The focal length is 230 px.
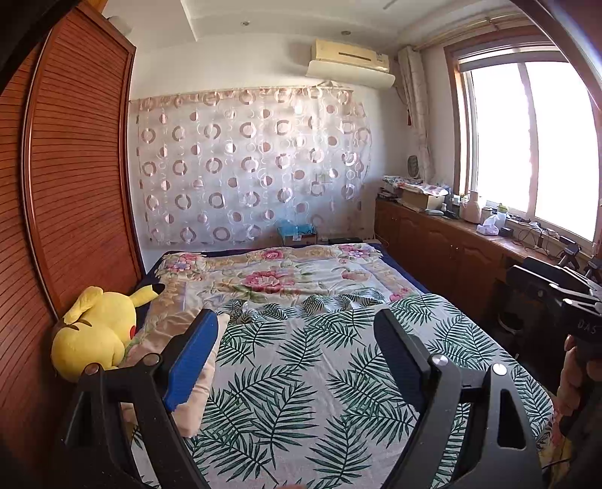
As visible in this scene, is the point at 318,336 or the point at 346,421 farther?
the point at 318,336

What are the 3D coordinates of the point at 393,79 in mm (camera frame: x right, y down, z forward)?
(959, -1688, 1659)

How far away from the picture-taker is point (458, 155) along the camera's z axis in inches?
58.16

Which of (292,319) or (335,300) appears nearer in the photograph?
(292,319)

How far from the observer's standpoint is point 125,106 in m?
0.806

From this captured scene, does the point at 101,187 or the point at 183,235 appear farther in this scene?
the point at 183,235

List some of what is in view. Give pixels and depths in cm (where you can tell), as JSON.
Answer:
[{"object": "yellow plush", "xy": [98, 334]}, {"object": "bed", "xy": [301, 394], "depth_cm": 29.3}]

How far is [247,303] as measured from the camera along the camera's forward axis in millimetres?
945

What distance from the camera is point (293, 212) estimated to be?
214.2 centimetres

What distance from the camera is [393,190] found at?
2.010 meters

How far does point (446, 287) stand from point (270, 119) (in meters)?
1.965

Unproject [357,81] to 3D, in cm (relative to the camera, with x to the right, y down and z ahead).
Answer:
(60.4, -165.3, 174.9)

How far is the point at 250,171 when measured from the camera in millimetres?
1933

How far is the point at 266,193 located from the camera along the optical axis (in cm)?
202.9

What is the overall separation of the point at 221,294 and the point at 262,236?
3.850ft

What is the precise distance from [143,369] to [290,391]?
0.944 ft

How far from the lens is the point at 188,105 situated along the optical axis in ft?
5.195

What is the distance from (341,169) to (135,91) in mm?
2172
